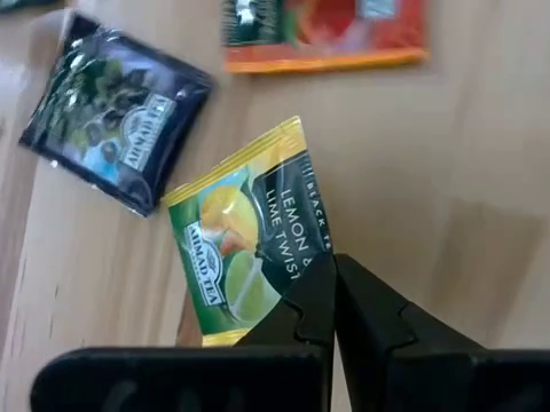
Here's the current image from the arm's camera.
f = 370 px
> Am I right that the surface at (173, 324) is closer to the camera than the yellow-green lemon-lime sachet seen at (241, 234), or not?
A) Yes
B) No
B
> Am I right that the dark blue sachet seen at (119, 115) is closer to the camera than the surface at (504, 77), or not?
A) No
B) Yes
A
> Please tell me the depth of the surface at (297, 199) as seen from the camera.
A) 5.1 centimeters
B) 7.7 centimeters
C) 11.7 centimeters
C
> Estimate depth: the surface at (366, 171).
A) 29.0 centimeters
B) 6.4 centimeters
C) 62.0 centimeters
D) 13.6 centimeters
D
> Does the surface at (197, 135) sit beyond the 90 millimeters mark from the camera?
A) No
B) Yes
B
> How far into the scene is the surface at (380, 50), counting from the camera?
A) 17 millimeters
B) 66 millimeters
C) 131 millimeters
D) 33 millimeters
C
